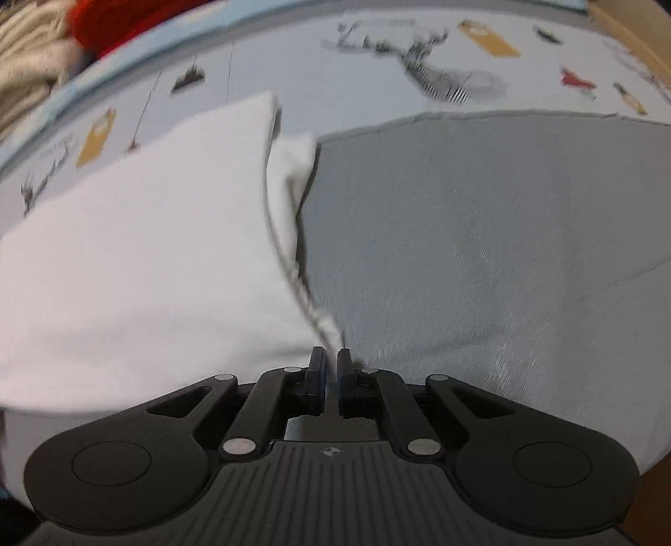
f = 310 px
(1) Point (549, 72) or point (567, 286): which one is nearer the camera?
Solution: point (567, 286)
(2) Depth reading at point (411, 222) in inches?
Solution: 8.9 inches
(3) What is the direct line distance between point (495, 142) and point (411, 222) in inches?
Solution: 5.1 inches
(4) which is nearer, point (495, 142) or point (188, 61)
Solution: point (495, 142)
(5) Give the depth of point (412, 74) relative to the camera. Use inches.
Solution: 11.6 inches
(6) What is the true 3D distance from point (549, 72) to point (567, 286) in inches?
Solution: 13.3 inches
